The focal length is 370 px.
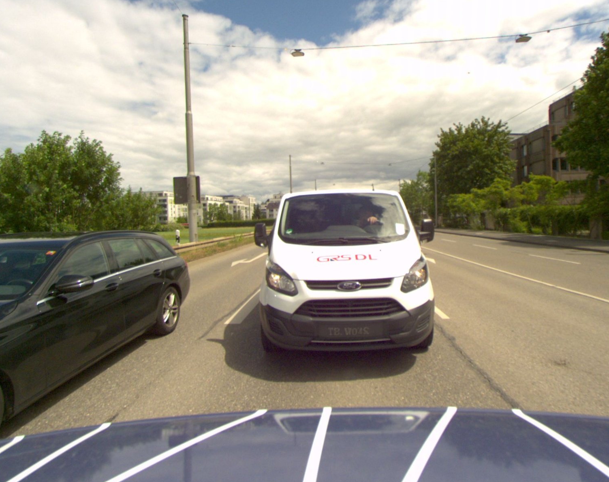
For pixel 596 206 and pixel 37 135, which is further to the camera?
pixel 596 206

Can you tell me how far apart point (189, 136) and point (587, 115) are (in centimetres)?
2447

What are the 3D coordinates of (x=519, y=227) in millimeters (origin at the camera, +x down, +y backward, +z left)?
(-1066, -29051, -17786)

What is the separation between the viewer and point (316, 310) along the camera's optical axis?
348 centimetres

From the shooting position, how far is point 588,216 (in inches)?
915

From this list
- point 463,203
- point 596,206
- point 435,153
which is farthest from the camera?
point 435,153

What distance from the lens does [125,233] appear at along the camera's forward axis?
11631 mm

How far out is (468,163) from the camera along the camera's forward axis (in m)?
45.2

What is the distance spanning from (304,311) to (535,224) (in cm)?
3349

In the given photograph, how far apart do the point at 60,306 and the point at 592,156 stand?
76.9 ft

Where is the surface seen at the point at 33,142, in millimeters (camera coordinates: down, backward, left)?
(-2089, -8094, 5661)

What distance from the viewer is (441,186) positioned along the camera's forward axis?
50.9 metres

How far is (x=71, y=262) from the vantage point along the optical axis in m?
3.89

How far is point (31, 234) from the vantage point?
26.4 ft

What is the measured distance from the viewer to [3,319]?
3084 millimetres

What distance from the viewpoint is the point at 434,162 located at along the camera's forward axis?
182 feet

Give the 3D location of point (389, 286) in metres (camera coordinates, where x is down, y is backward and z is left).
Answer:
(0.44, -3.53, -0.84)

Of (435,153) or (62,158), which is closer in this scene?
(62,158)

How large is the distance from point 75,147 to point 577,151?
914 inches

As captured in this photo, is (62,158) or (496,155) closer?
(62,158)

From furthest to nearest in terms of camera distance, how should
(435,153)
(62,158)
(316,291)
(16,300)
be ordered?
(435,153) → (62,158) → (16,300) → (316,291)

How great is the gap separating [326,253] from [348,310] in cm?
78

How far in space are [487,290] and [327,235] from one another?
462 centimetres
